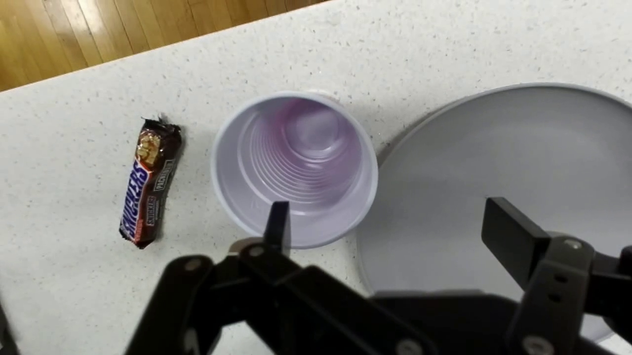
<question>what depth is pixel (252, 203) at
Reply in plain English.</question>
<answer>Measured from the camera, pixel (252, 203) is 9 in away.</answer>
<question>Point to an upright purple cup, then give the depth in inches.</question>
<answer>(296, 167), 12 in</answer>
<question>Which is farther away in this picture, pixel (466, 94) or pixel (483, 312)? Reply in plain English.</question>
<answer>Ranking pixel (466, 94) and pixel (483, 312) by depth, the farther comes out as pixel (466, 94).</answer>
<question>Give a pixel on the grey plate, and its distance along the optical axis in inches.</question>
<answer>(445, 148), 12 in</answer>
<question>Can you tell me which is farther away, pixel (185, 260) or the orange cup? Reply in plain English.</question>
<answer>I can't tell, because I don't see any orange cup.</answer>
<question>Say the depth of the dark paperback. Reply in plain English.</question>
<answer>I can't find the dark paperback in this picture.</answer>
